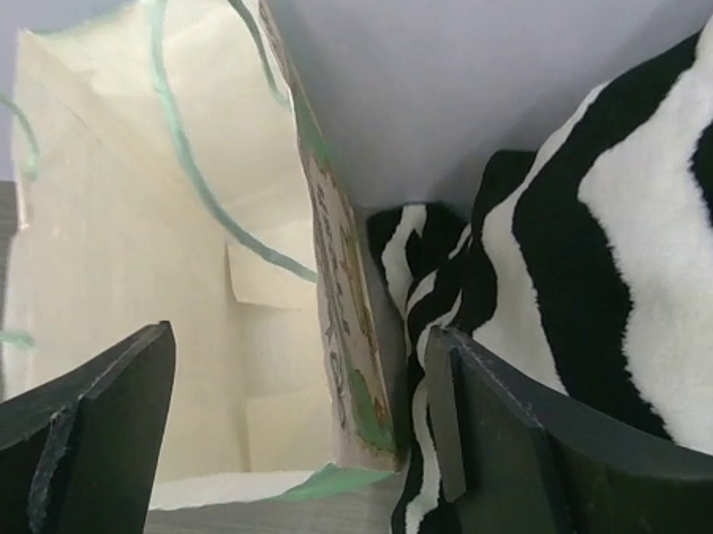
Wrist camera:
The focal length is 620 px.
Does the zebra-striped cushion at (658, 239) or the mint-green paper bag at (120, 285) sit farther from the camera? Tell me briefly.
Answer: The mint-green paper bag, by depth.
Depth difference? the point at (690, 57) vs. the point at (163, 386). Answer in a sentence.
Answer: I'd say 11.2 centimeters.
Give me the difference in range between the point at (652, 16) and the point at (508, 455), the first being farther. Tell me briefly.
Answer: Roughly 19.9 centimeters farther from the camera.
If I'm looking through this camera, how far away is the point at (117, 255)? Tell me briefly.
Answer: Roughly 30.0 centimeters.
